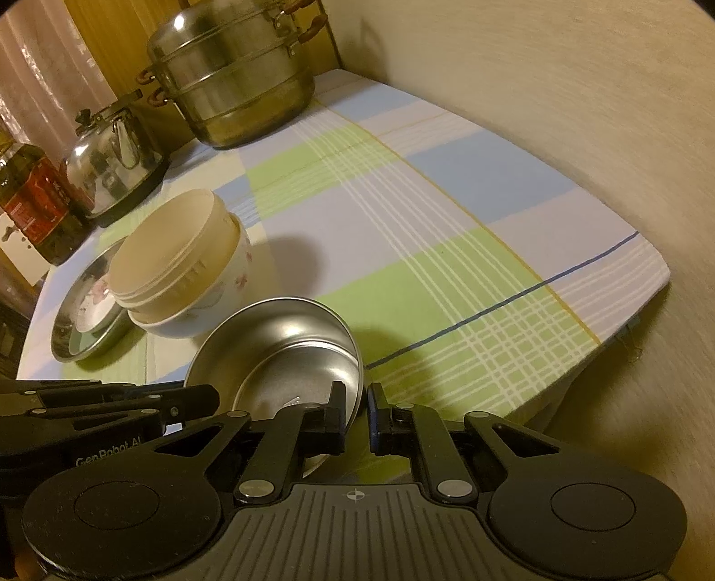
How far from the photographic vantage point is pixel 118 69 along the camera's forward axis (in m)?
0.49

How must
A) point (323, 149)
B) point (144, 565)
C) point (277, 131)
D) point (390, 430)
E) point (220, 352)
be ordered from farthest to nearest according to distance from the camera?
point (277, 131), point (323, 149), point (220, 352), point (390, 430), point (144, 565)

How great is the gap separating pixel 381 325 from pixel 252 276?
0.14 meters

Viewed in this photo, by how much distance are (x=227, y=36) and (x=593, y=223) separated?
21.51 inches

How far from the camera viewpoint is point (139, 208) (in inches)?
21.56

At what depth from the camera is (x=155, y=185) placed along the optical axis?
22.63 inches

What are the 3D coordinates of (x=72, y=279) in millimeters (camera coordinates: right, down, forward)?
(-547, -32, 481)

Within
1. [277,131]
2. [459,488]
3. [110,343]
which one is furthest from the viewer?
[277,131]

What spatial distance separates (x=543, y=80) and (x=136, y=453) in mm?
385

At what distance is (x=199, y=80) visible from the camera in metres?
0.43

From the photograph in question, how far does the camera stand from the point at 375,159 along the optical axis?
384 mm

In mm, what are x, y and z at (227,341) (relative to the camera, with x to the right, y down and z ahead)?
(-77, 30, 189)

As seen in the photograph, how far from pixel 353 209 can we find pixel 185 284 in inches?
7.23

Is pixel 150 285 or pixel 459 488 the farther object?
pixel 150 285

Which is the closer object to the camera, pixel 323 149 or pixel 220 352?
pixel 220 352

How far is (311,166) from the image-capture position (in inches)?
16.33

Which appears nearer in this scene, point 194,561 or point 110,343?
point 194,561

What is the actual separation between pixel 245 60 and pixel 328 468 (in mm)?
557

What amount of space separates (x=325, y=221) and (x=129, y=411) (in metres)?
0.26

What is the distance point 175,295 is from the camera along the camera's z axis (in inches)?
8.23

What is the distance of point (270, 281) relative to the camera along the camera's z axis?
30.2 centimetres

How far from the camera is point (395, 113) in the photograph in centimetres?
45.5

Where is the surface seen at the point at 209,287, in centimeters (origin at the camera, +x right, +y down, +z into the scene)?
(-10.3, -0.3, 22.1)
